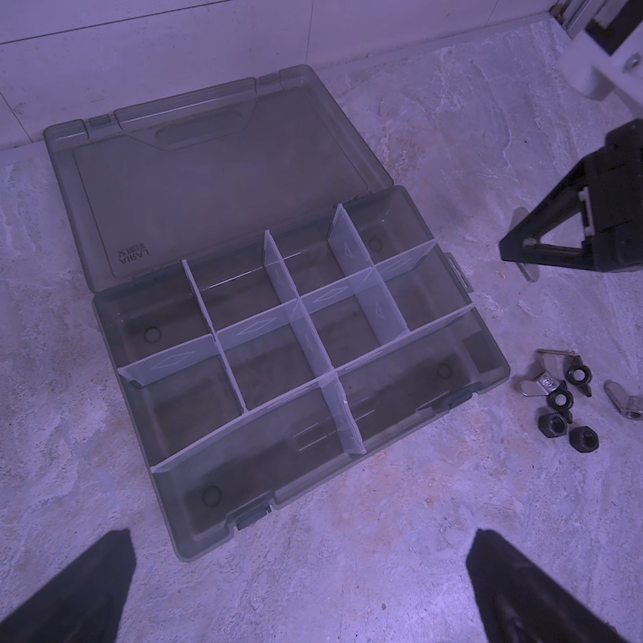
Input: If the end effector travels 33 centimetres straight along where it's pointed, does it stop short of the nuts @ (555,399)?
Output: no
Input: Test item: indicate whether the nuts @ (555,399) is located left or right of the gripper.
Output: right
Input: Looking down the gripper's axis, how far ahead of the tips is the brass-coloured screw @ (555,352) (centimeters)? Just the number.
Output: 27.0
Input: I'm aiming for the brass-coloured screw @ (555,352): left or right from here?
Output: right
